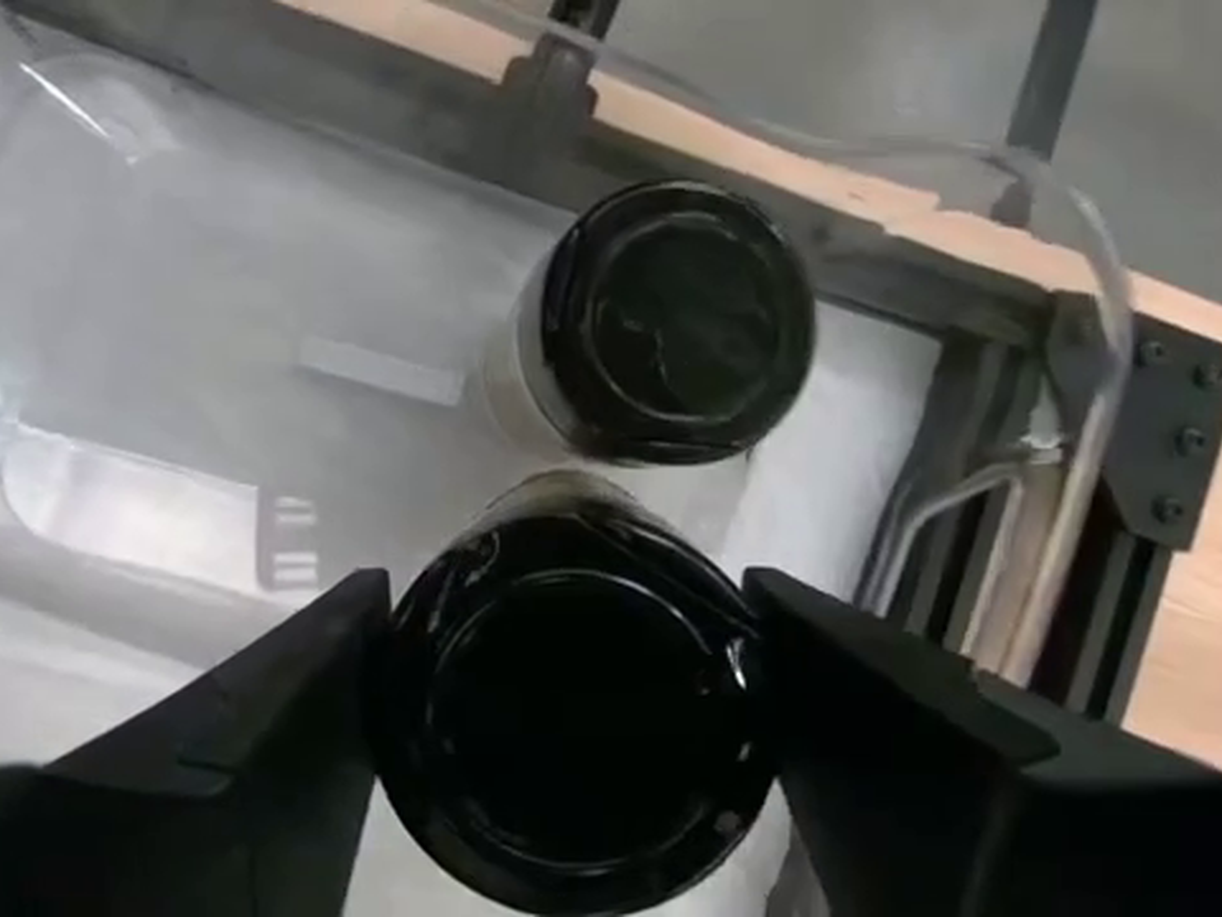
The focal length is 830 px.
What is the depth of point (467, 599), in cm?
8.9
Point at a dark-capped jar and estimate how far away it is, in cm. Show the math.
Position in the image: (584, 701)
Edge pixels: (417, 582), (736, 848)
Apparent size = √((736 - 417)² + (848 - 582)²) = 415 px
Real size ≈ 4.4 cm
Distance from the camera = focal length · real size / apparent size = 830 · 4.4 / 415 = 8.8 cm
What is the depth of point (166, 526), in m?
0.225
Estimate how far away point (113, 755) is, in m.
0.060
